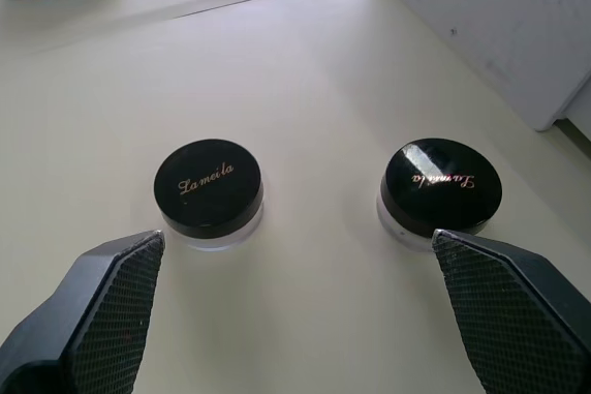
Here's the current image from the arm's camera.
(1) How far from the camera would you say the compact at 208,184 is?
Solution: Estimated at 18.7 centimetres.
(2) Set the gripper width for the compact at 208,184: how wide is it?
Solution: About 5.0 centimetres across.
